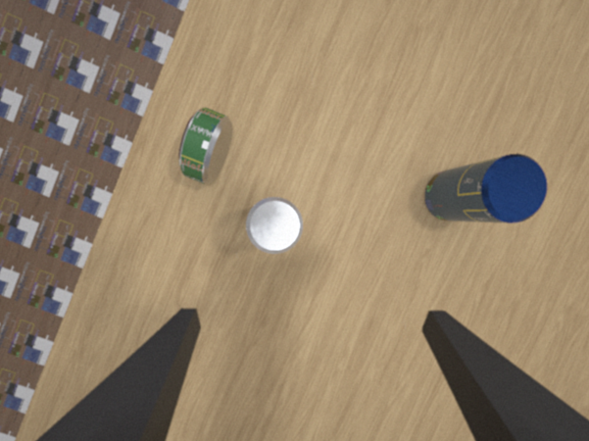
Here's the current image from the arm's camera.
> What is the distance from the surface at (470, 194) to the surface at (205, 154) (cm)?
29.7
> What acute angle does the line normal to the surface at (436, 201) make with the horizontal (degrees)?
0
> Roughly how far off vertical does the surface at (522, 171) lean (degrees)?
90
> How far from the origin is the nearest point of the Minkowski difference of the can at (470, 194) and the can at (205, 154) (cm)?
28.1
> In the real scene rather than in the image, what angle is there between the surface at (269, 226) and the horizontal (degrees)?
0
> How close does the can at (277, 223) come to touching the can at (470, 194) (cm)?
19.7
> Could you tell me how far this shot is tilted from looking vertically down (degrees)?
6
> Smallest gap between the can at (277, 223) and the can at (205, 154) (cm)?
6.5
